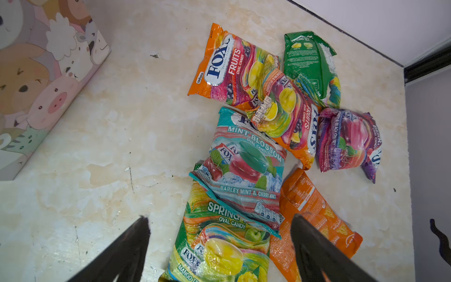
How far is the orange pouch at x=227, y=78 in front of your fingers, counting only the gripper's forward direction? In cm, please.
Approx. 21.1 centimetres.

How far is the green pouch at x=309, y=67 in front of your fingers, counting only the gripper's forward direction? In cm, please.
Approx. 26.9 centimetres.

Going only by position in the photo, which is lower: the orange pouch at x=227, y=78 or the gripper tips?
The gripper tips.

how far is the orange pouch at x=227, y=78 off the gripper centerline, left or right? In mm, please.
Right 11 millimetres.

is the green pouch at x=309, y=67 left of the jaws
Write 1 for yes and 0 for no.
0

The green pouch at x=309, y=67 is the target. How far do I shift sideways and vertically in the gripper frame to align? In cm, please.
Right 17.2 centimetres and up 6.2 centimetres.

